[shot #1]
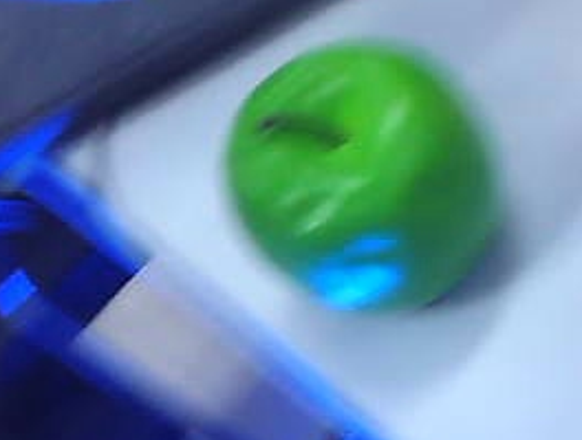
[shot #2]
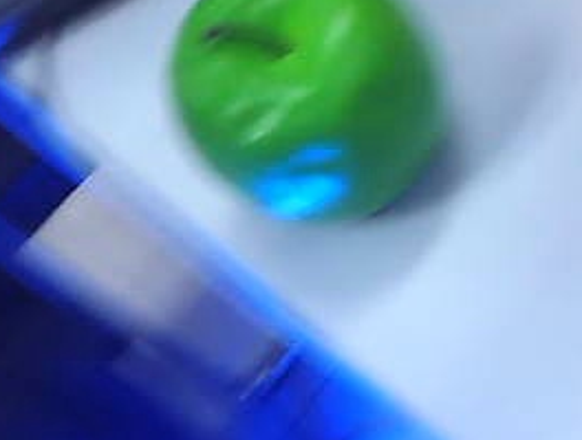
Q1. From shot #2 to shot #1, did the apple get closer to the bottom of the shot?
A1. yes

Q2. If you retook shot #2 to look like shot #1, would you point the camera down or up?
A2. up

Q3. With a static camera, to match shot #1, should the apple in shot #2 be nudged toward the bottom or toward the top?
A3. toward the bottom

